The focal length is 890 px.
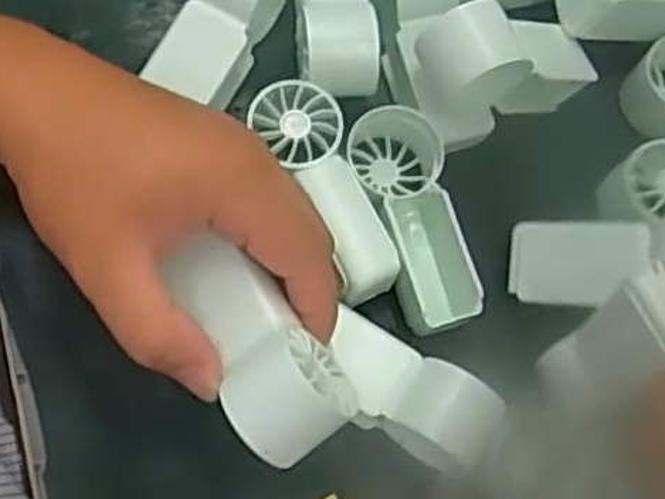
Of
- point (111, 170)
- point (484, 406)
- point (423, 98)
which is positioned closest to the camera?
point (111, 170)

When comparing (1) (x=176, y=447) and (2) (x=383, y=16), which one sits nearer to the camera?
(1) (x=176, y=447)

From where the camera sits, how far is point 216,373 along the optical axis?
30.5cm

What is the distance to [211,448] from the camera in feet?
1.158

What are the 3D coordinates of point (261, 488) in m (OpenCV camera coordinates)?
(-0.028, 0.094, 0.352)

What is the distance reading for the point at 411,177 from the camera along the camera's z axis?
1.306 ft

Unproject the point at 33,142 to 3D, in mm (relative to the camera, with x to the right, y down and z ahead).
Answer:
(-98, -35, 291)

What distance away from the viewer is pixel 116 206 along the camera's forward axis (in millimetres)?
291

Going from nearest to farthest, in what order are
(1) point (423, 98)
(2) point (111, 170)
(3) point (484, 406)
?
(2) point (111, 170), (3) point (484, 406), (1) point (423, 98)

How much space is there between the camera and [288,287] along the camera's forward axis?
31.5cm

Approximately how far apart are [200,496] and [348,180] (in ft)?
0.454

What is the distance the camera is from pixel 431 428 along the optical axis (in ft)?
1.104

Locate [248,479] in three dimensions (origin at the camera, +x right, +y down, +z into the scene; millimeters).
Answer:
(-33, 91, 353)

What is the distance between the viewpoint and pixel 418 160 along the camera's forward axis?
15.69 inches

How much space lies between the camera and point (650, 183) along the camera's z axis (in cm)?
37.6

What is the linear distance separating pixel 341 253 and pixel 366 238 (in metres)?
0.013

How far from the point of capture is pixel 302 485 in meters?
0.353

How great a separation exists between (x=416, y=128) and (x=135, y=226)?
5.78 inches

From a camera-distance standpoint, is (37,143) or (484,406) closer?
(37,143)

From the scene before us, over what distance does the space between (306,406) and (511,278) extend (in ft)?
0.402

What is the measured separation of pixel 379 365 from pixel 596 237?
101 mm

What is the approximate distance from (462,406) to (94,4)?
24.6 centimetres
